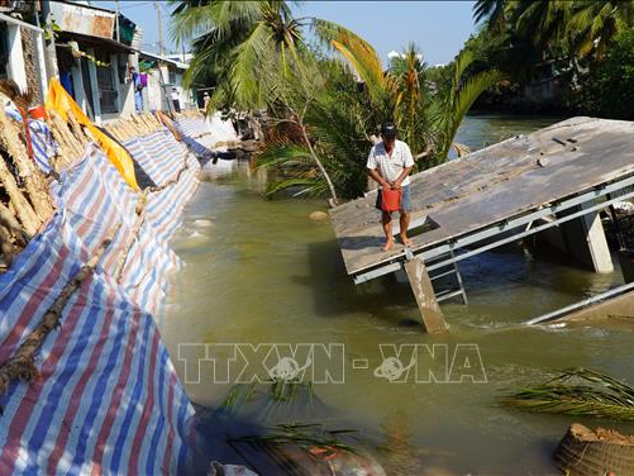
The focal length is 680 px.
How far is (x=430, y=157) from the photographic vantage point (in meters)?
13.1

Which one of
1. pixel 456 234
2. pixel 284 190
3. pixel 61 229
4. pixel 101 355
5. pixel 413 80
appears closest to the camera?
pixel 101 355

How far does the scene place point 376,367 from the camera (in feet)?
23.9

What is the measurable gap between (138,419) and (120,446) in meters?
0.40

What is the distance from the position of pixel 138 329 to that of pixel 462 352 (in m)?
3.71

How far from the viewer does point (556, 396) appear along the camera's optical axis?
5989 mm

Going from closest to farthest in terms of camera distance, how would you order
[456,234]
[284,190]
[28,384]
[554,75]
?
[28,384] → [456,234] → [284,190] → [554,75]

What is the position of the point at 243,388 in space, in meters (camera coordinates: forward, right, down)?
(6.66, -0.72, 1.46)

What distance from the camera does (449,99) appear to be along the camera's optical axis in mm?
12755

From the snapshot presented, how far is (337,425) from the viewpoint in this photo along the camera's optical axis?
601 centimetres

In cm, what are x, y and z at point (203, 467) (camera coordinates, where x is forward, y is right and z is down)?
(512, -85, 172)

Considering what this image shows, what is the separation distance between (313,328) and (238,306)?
4.44 ft

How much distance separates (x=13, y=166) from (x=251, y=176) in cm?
1487

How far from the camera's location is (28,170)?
6600 mm

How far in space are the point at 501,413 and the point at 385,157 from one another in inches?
121

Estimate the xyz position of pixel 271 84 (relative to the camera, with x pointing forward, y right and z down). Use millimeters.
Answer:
(16578, -1105, -3738)

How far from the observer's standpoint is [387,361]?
7.42 meters

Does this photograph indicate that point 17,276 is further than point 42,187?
No

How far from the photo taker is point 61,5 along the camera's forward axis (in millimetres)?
19399

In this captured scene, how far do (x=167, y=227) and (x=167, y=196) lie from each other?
168 centimetres

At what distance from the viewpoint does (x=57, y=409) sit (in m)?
3.91

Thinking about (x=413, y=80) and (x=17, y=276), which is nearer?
(x=17, y=276)

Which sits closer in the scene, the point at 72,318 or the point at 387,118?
the point at 72,318
